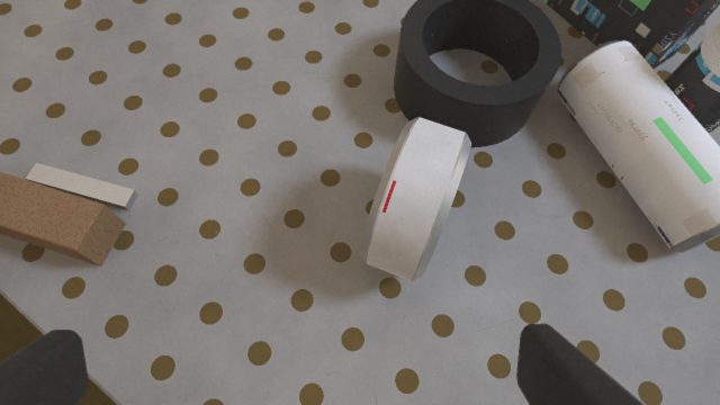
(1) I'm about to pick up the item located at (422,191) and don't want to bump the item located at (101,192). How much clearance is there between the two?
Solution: 152 millimeters
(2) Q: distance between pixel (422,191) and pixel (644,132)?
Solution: 157 millimeters
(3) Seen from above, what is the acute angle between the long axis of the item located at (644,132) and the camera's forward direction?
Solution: 26°
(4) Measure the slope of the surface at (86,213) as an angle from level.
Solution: 0°
